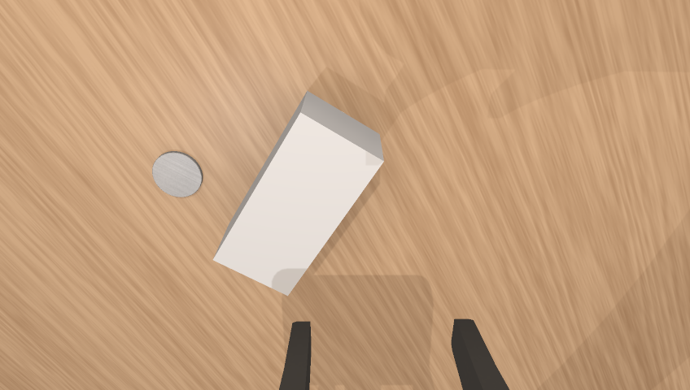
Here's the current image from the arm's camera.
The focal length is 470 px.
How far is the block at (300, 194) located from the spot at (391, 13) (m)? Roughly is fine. 0.08 m
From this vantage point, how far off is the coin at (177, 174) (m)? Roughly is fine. 0.21 m
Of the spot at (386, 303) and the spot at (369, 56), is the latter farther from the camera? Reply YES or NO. NO
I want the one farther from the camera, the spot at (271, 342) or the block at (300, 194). the spot at (271, 342)
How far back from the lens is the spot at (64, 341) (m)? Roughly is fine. 0.25 m
